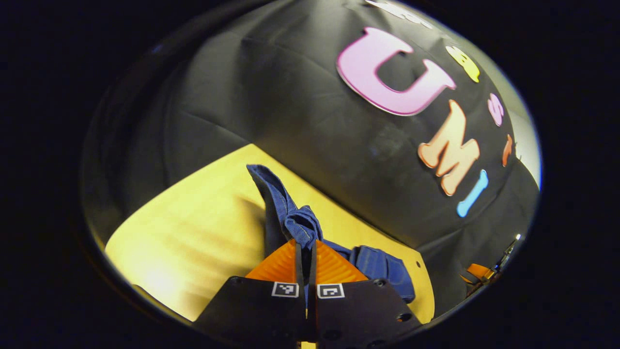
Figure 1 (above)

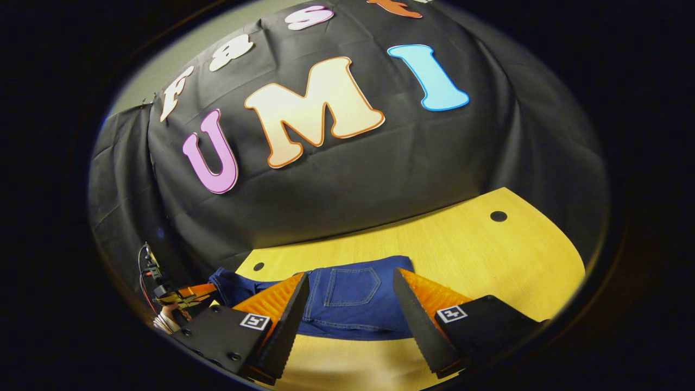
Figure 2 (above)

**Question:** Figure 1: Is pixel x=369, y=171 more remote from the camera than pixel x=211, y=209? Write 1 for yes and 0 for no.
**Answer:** 1

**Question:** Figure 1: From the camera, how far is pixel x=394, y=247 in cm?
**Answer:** That's 51.9 cm.

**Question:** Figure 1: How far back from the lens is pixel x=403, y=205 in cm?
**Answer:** It's 47.6 cm away.

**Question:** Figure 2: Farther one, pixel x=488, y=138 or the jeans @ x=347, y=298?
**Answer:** The farther one is pixel x=488, y=138.

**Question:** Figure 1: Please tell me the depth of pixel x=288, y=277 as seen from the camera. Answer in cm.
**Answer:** Its depth is about 7.9 cm.

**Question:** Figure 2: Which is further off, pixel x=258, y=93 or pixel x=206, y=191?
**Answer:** Pixel x=206, y=191 is deeper.

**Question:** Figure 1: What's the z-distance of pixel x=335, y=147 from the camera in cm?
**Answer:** 40.9 cm or so.

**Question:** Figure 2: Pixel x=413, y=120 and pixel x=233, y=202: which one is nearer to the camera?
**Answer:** Closer: pixel x=413, y=120

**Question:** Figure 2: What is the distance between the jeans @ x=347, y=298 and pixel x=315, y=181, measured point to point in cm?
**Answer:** Close to 40.0 cm.

